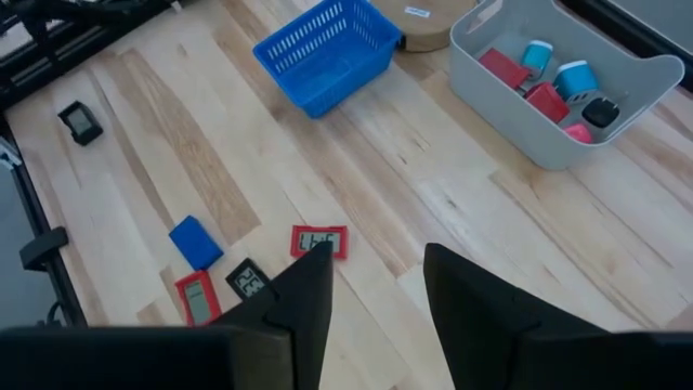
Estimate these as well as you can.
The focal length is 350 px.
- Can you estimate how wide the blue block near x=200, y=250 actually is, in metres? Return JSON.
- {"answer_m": 0.035}
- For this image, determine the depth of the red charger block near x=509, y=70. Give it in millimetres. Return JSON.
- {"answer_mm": 408}
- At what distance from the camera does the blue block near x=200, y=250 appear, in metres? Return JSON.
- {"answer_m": 0.401}
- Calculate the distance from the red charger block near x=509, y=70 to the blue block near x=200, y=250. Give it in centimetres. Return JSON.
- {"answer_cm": 41.4}
